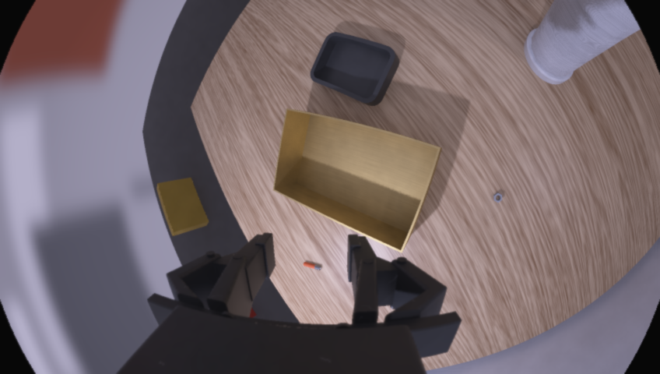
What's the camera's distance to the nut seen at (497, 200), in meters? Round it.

approximately 0.25 m

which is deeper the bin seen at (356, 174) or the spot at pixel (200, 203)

the spot at pixel (200, 203)

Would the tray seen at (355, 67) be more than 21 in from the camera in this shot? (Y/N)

N

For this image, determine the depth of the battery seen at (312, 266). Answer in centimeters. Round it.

approximately 46 cm

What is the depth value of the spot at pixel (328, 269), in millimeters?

approximately 449 mm

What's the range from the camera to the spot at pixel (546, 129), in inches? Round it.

approximately 8 in

